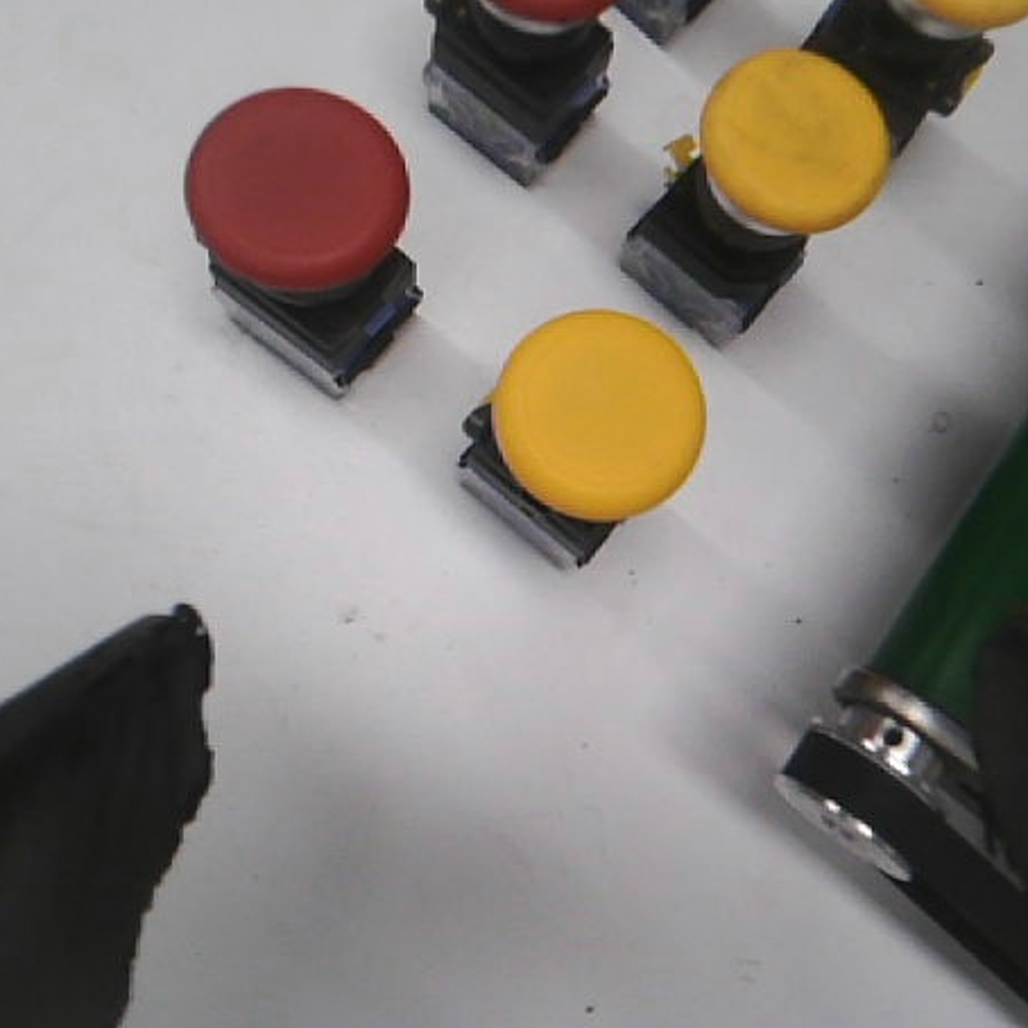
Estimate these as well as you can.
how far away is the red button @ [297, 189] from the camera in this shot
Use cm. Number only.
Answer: 19.4
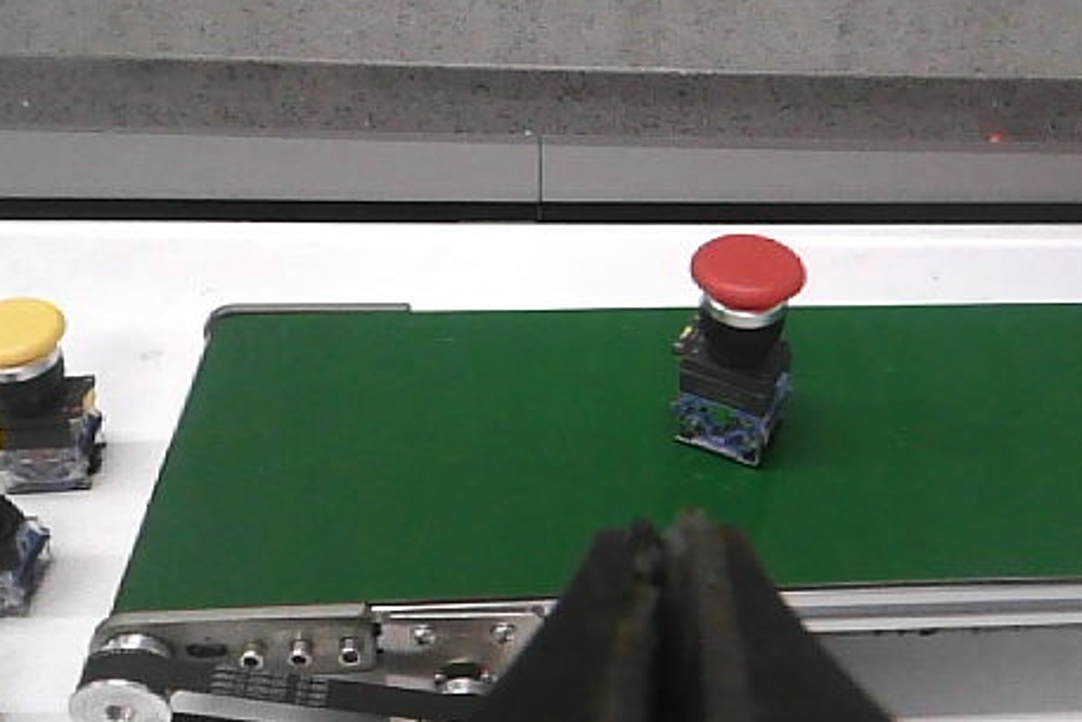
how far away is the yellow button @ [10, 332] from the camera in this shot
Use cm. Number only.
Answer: 43.8
